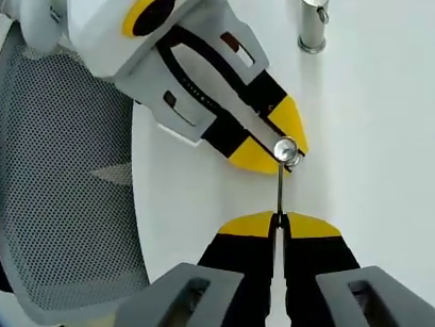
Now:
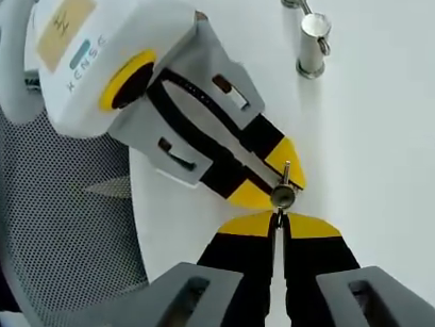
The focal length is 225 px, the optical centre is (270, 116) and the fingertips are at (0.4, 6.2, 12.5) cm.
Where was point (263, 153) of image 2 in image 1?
[266, 111]
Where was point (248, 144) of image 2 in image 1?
[252, 101]
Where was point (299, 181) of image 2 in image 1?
[301, 145]
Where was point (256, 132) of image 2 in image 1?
[260, 88]
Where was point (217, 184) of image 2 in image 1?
[219, 142]
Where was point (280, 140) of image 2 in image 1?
[283, 98]
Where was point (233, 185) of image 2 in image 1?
[235, 144]
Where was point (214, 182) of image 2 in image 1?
[216, 140]
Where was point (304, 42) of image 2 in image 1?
[306, 17]
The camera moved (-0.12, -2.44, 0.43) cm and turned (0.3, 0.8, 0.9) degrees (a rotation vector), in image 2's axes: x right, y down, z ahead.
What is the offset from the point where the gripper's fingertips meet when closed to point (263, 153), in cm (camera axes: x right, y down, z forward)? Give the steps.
In image 1: (266, 111)
Lens distortion: small
Corrected for the turn = (266, 111) rotated by (-0.3, -0.8, -0.9) degrees = (263, 112)
Disparity in y = 112 - 153 = -41 px
Pixels from centre = 112 - 116 = -4 px
Depth = (focal length * move down - pixels from centre * move ahead) / disparity = (225 * (-2.44) - (-4) * 0.43) / (-41) = (-549 - (-1.72)) / (-41) = -547.28 / (-41) = 13.3 cm
Right of the camera = (x - centre x) * depth / focal length = (263 - 270) * 13.3 / 225 = -0.4 cm
Down from the camera = (y - centre y) * depth / focal length = (153 - 116) * 13.3 / 225 = 2.2 cm
Offset = (right, down, depth) - fingertips = (-0.4, 2.2, 13.3) - (0.4, 6.2, 12.5) = (-0.8, -4.0, 0.8) cm
Between the fingers? no
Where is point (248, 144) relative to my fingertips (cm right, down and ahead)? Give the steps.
In image 1: (252, 101)
Lens distortion: small
Corrected for the turn = (252, 101) rotated by (-0.3, -0.8, -0.9) degrees = (249, 102)
Disparity in y = 102 - 144 = -42 px
Pixels from centre = 102 - 116 = -14 px
Depth = (focal length * move down - pixels from centre * move ahead) / disparity = (225 * (-2.44) - (-14) * 0.43) / (-42) = (-549 - (-6.02)) / (-42) = -542.98 / (-42) = 12.9 cm
Right of the camera = (x - centre x) * depth / focal length = (248 - 270) * 12.9 / 225 = -1.3 cm
Down from the camera = (y - centre y) * depth / focal length = (144 - 116) * 12.9 / 225 = 1.6 cm
Offset = (right, down, depth) - fingertips = (-1.3, 1.6, 12.9) - (0.4, 6.2, 12.5) = (-1.7, -4.6, 0.4) cm
Between the fingers? no
